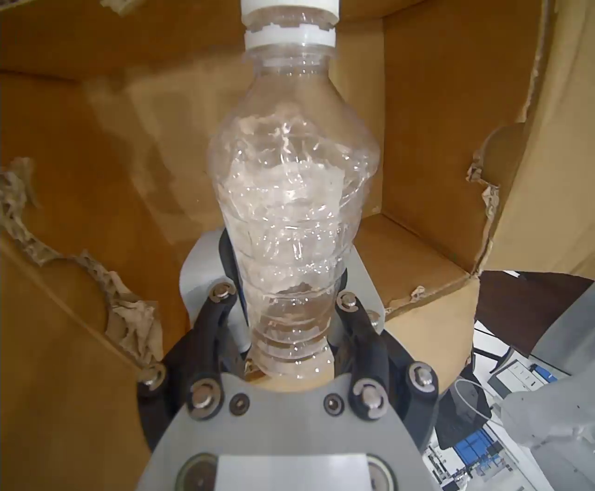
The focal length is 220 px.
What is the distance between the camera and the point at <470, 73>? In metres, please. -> The range from the camera to the point at <470, 73> is 0.154 m.
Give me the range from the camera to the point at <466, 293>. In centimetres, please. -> In camera coordinates, the point at <466, 293> has a depth of 21.5 cm.
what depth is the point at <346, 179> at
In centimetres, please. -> In this image, the depth of the point at <346, 179> is roughly 7.5 cm.
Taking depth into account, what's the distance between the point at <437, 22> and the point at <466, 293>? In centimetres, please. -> Between the point at <437, 22> and the point at <466, 293>, the distance is 24.0 cm.
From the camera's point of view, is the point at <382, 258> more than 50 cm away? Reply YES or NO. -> NO
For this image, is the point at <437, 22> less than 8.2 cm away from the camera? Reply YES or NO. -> NO
